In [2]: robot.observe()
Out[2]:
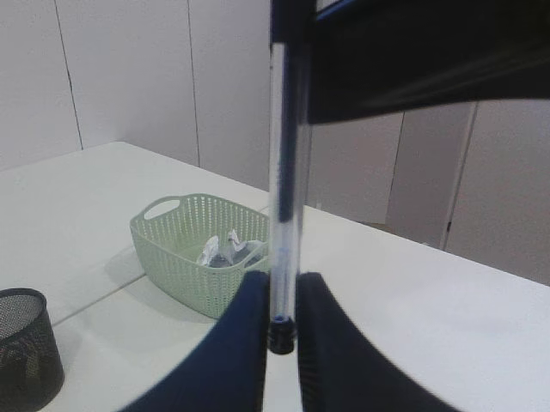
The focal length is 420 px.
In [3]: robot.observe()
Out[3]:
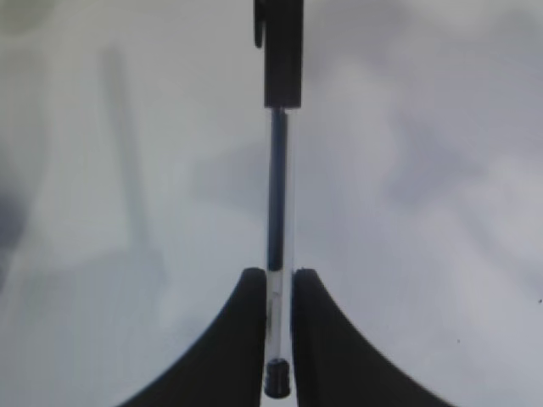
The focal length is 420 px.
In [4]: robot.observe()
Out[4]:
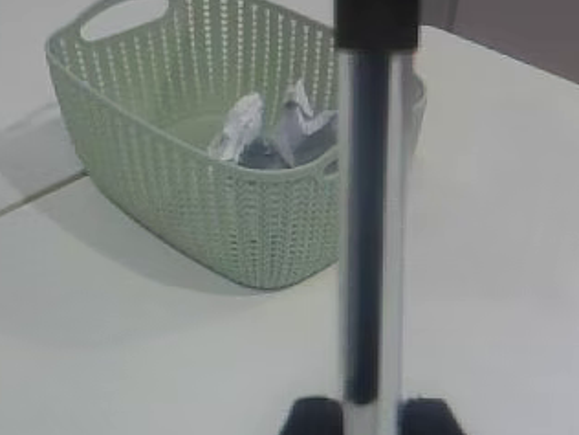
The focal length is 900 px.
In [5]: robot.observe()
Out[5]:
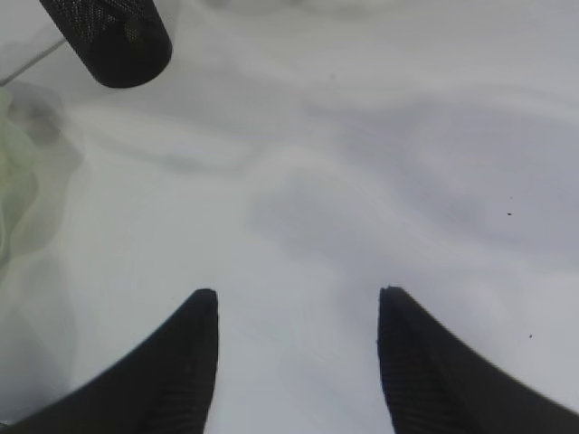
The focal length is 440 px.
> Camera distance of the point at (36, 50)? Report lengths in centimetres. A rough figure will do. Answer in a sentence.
It's roughly 44 centimetres from the lens.
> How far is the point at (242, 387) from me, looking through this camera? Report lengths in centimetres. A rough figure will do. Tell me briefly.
Estimated at 28 centimetres.
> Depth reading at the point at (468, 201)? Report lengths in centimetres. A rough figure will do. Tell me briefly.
Roughly 32 centimetres from the viewpoint.
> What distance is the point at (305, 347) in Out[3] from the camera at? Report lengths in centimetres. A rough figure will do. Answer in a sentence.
It's about 8 centimetres away.
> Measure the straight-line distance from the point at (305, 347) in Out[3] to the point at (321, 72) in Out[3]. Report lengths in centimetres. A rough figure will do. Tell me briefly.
Close to 21 centimetres.
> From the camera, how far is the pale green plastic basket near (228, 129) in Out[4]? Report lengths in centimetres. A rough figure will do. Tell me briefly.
Around 51 centimetres.
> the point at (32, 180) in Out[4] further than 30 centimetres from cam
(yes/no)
yes
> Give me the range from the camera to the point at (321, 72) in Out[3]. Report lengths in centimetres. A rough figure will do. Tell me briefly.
About 27 centimetres from the camera.
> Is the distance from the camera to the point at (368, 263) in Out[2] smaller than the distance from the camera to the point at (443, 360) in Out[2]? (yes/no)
no
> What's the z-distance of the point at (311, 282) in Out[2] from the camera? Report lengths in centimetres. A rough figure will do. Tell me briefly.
Estimated at 11 centimetres.
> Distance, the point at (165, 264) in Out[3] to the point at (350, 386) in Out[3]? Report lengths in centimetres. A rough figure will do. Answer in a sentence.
I'd say 18 centimetres.
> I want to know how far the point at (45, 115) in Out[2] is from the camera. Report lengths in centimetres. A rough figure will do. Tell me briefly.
Depth: 108 centimetres.
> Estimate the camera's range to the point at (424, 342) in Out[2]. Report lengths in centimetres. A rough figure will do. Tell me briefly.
Close to 53 centimetres.
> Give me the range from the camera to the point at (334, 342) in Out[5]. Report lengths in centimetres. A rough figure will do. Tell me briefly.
Roughly 29 centimetres.
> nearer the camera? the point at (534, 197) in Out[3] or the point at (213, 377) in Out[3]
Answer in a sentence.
The point at (213, 377) in Out[3] sits closer.
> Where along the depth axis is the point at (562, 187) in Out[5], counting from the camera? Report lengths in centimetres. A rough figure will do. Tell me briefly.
Roughly 32 centimetres from the viewpoint.
